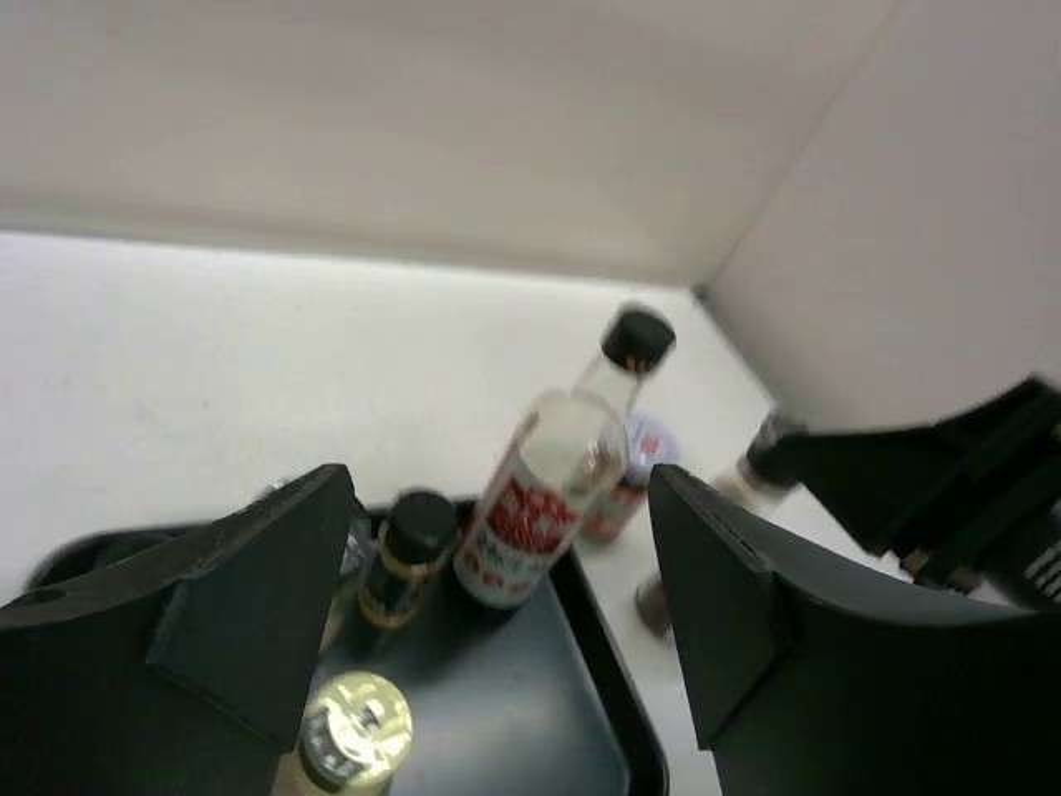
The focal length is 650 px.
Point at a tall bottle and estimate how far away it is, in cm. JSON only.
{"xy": [539, 516], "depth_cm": 36.6}
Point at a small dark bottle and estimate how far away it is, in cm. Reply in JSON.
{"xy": [406, 556], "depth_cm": 36.3}
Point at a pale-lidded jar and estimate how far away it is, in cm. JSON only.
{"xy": [352, 730], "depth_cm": 27.3}
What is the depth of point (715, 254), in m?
0.921
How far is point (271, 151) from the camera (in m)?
0.601
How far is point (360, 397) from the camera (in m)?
0.555
